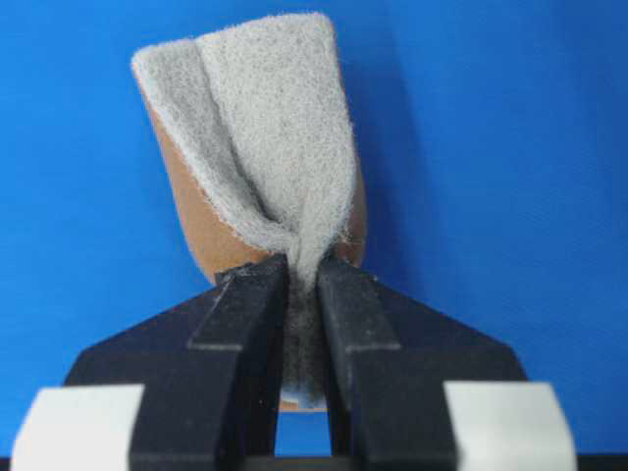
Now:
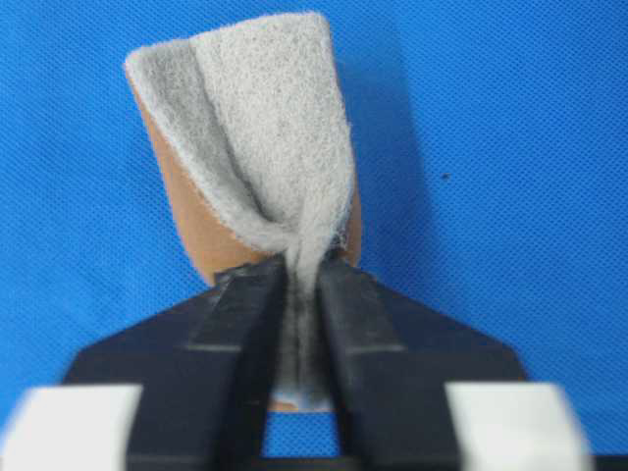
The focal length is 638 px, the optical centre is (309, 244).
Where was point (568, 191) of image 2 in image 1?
hidden
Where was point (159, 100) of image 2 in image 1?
moved
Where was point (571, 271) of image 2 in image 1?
hidden
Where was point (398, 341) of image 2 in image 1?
on the gripper
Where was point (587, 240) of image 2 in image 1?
hidden
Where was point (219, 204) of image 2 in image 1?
moved
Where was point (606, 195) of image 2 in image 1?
hidden
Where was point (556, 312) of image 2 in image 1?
hidden
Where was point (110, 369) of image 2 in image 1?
on the gripper
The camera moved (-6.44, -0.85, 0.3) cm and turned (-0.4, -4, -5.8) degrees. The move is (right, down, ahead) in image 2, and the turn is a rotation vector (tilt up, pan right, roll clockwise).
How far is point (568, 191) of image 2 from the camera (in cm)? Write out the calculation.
In image 1: hidden, so can't triangulate
Depth ≈ 19.8 cm
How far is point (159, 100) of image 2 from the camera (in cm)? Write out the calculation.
In image 1: it moved, so can't triangulate
Depth ≈ 15.9 cm
